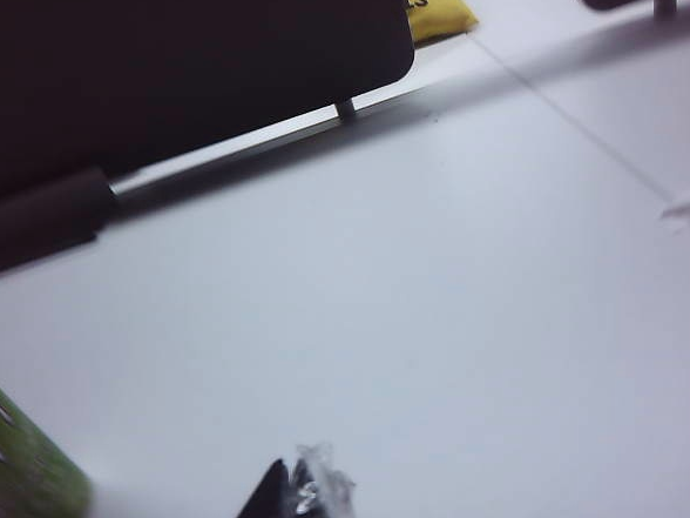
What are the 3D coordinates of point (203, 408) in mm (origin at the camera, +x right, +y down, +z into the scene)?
(-88, 93, 334)

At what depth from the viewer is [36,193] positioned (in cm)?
67.3

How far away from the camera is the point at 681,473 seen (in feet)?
0.686

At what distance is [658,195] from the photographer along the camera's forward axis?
356 millimetres

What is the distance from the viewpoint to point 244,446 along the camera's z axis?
29.7 cm

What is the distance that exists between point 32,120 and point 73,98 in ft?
0.202

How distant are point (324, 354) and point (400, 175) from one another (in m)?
0.227

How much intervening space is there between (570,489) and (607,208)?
209 mm

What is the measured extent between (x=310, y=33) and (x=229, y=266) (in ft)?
0.993

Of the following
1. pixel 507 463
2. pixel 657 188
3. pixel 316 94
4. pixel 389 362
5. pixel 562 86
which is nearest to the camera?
pixel 507 463

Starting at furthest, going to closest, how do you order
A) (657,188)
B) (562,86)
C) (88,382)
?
(562,86) → (88,382) → (657,188)

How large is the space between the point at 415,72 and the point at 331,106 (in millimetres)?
139

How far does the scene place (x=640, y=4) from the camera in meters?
0.656

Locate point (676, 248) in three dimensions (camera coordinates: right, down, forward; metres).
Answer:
(0.190, -0.006, 0.310)

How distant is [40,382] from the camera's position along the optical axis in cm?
42.2

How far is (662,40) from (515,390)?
1.569ft

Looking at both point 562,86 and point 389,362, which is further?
point 562,86

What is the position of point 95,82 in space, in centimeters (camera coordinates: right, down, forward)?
(-29.0, -20.5, 62.0)

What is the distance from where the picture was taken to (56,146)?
26.08 inches

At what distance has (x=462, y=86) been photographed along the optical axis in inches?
25.09

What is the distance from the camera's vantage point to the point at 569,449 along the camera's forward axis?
232 mm

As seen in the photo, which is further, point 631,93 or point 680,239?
point 631,93

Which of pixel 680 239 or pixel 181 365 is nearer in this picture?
pixel 680 239
